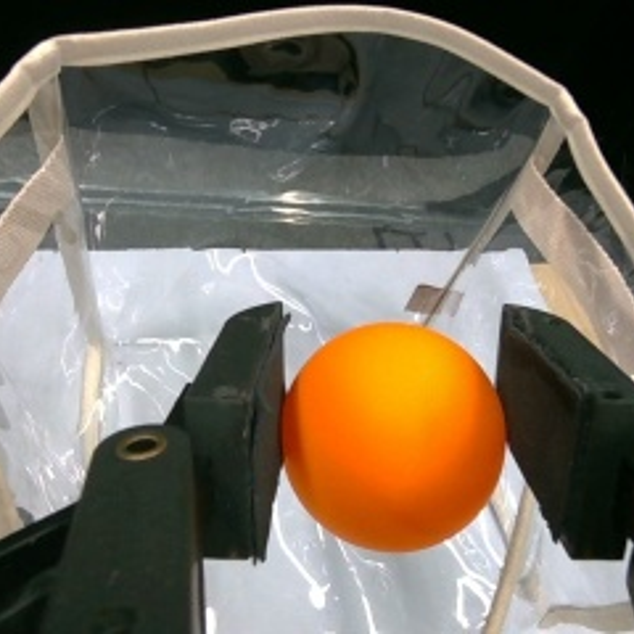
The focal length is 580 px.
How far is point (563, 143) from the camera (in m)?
0.259
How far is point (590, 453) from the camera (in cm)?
7.2
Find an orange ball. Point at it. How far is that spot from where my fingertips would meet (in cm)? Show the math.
Where the fingertips would meet: at (390, 349), depth ≈ 11.2 cm
Orange ball: at (394, 421), depth ≈ 8.5 cm
Forward = object depth − fingertip depth = 8.5 − 11.2 = -2.7 cm
Right of the fingertips ≈ -0.1 cm
Down from the fingertips ≈ 0.9 cm
Distance = √(forward² + right² + down²) = √((-2.7)² + (-0.1)² + 0.9²) = 2.8 cm
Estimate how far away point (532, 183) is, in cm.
27.2
